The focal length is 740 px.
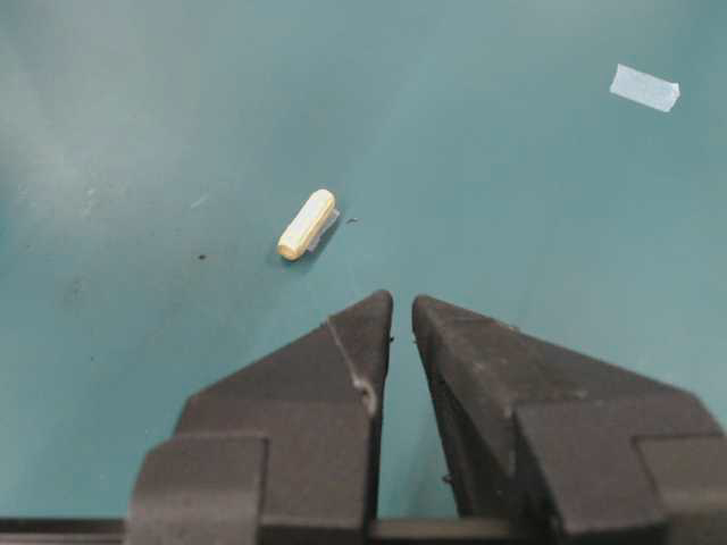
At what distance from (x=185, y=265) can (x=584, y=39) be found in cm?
19.2

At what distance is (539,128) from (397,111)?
0.169ft

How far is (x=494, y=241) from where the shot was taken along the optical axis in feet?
0.749

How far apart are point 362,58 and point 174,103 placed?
2.82 inches

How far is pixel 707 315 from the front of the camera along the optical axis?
0.740 ft

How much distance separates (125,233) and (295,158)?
0.193 feet

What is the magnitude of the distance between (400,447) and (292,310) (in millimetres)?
48

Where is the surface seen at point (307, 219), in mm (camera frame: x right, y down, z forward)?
(-15, -18, 213)

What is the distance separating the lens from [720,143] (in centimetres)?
27.5

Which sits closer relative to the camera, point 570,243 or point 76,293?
point 76,293

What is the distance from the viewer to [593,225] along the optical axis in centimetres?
23.9

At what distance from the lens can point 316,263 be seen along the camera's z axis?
0.698ft

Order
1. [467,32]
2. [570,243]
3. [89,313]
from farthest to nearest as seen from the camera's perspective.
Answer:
[467,32] → [570,243] → [89,313]

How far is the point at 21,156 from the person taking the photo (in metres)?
0.217

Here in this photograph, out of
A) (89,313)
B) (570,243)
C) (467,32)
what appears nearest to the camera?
(89,313)

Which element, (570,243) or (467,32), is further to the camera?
(467,32)

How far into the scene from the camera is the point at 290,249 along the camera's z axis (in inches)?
8.13

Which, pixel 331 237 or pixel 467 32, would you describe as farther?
pixel 467 32

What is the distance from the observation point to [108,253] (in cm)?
20.4

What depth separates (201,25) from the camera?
0.264 m

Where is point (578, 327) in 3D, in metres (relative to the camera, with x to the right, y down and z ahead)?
(0.064, 0.013, 0.215)

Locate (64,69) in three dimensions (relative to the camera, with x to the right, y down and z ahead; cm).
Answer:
(-9.6, -6.9, 24.0)

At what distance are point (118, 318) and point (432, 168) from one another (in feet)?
0.361
